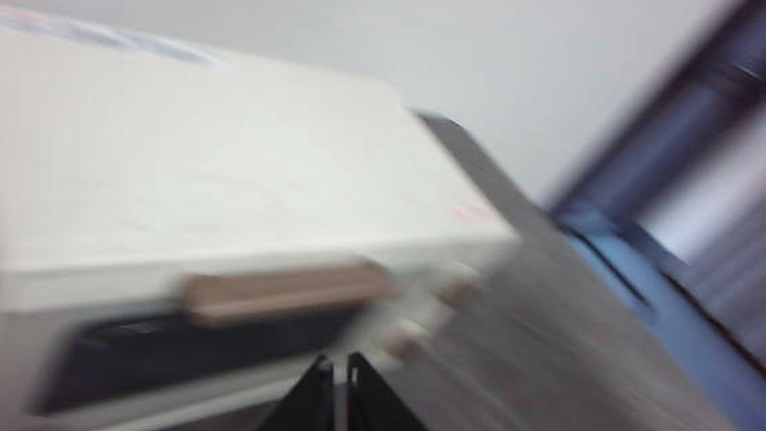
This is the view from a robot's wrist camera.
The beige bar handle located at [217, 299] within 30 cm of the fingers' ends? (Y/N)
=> Y
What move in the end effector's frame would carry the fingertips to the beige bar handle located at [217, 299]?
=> 6.0 cm left / 6.5 cm down / 15.7 cm forward
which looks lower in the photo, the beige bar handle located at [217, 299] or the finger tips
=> the finger tips
